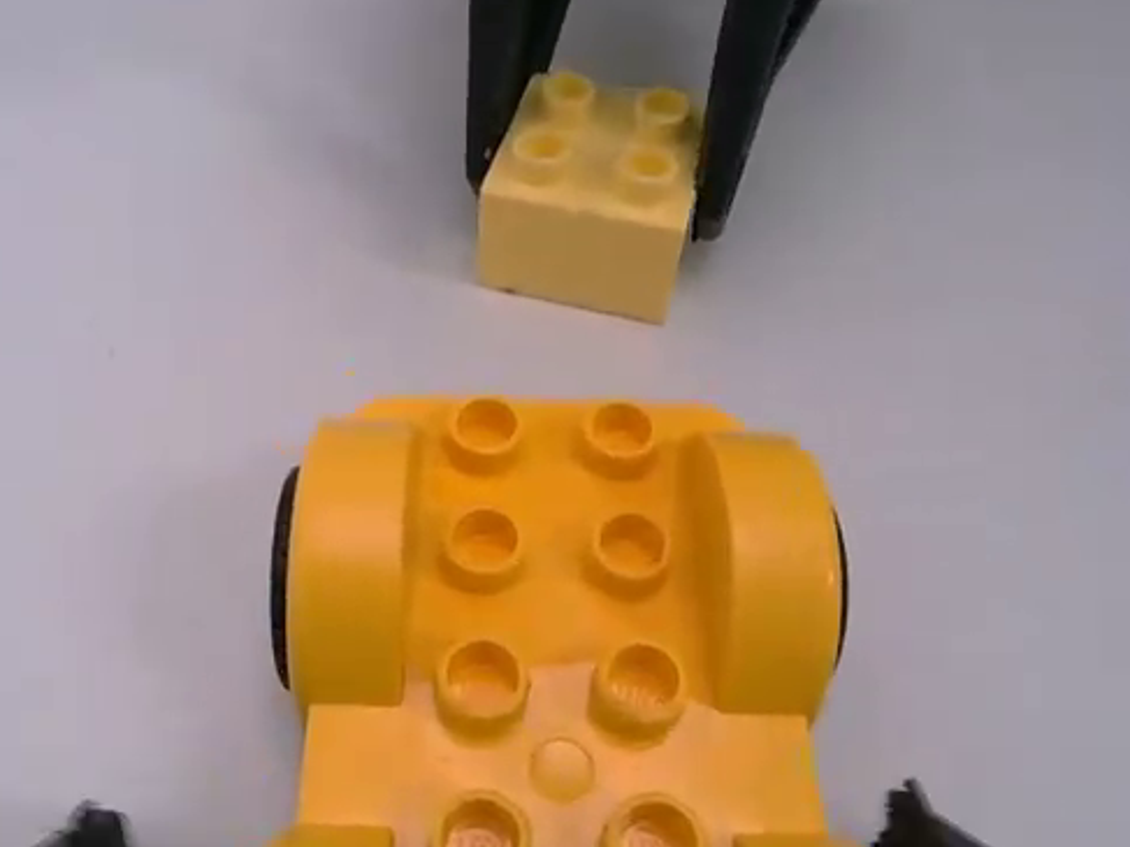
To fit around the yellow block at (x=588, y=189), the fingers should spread 0.032 m.
